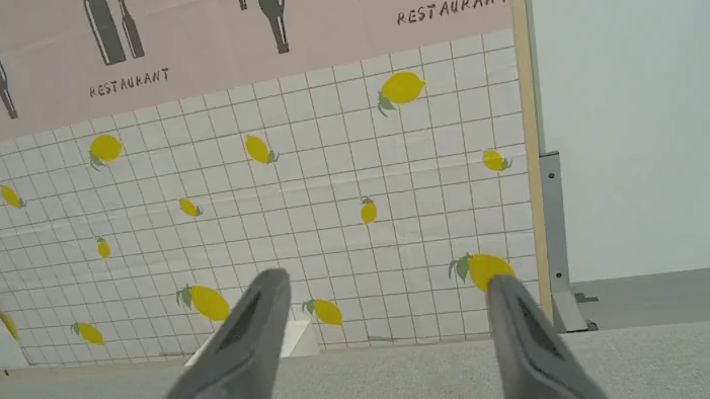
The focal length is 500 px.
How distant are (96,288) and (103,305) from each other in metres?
0.046

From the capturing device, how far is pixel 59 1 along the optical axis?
94.5 centimetres

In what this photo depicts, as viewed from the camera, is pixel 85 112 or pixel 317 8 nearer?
pixel 317 8

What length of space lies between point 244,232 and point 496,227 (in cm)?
48.8

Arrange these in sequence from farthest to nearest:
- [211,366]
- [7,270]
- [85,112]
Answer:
[7,270] → [85,112] → [211,366]

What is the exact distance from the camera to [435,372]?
0.393m

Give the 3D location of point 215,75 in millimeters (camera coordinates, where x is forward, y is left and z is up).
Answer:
(921, 249, 221)

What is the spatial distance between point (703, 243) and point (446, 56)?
26.48 inches

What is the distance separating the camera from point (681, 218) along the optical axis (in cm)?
98.6

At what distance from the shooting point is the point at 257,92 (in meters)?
0.912

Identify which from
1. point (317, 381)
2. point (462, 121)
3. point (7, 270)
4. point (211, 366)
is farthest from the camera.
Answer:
point (7, 270)

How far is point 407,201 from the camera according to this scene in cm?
90.3

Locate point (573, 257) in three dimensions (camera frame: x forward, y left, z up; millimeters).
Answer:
(1059, -475, -127)

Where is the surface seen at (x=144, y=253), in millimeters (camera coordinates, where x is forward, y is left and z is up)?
(1073, 449, -117)

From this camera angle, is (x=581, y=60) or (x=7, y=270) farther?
(x=7, y=270)

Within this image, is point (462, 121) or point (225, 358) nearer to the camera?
point (225, 358)

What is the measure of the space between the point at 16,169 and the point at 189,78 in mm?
472

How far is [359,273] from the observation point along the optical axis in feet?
3.182

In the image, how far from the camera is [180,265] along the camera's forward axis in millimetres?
1062

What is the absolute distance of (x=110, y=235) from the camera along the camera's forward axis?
1076 millimetres

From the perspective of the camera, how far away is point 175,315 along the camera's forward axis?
3.627 feet

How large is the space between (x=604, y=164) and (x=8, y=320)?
1.435 m

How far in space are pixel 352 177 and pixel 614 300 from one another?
0.644m
